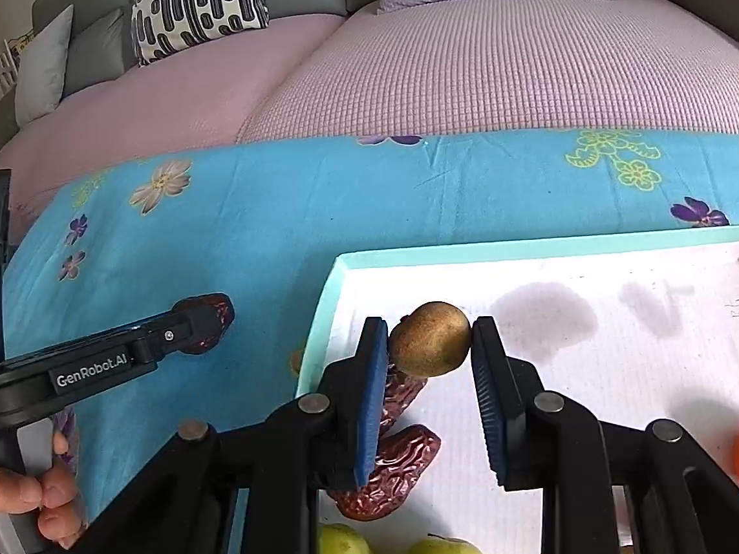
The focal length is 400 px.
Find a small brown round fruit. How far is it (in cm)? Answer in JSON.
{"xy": [428, 343], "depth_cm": 11.2}
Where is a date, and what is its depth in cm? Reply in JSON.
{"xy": [406, 454], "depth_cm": 14.3}
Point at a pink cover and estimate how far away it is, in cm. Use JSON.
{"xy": [525, 61], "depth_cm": 39.6}
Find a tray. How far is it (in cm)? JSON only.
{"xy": [701, 329], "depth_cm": 17.6}
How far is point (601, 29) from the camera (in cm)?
43.4
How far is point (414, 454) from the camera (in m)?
0.144
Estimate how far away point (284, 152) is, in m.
0.341
